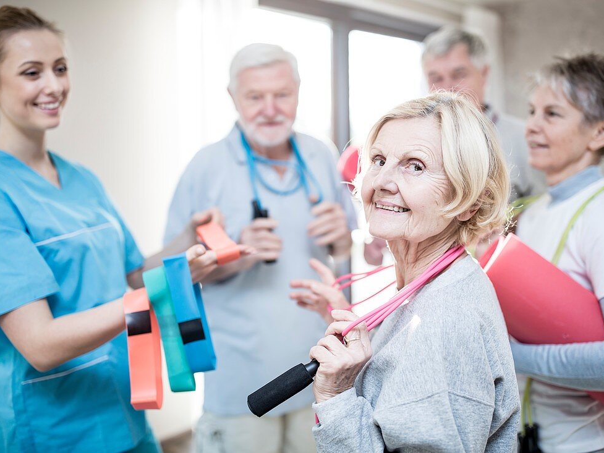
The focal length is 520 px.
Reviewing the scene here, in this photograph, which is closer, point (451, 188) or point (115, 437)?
point (451, 188)

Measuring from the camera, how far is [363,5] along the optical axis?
3.64 m

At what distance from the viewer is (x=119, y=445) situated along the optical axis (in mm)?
1295

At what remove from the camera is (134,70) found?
8.44 feet

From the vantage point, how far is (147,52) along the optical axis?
8.54ft

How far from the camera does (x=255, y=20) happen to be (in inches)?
109

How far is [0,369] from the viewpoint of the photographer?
4.01 feet

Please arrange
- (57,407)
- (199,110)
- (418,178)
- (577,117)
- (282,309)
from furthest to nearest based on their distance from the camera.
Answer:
(199,110) > (282,309) > (577,117) > (57,407) > (418,178)

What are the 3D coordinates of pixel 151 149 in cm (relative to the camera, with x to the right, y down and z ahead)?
(-78, -40, 269)

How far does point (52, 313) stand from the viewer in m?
1.21

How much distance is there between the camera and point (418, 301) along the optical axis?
0.96 m

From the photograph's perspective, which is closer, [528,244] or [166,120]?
[528,244]

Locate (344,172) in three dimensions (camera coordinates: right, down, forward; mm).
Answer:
(161, -203, 1968)

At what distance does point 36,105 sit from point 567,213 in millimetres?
1397

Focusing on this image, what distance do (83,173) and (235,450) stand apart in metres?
0.99

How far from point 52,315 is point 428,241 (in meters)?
0.84

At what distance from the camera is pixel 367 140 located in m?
1.10

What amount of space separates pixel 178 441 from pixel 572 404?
212 cm

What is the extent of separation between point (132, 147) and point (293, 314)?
138 cm

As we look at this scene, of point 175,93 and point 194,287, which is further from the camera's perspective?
point 175,93

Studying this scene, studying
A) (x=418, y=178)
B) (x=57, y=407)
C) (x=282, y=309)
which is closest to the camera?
(x=418, y=178)

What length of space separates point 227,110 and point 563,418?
2045 millimetres

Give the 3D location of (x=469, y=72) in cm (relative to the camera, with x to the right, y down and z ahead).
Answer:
(72, -66, 224)
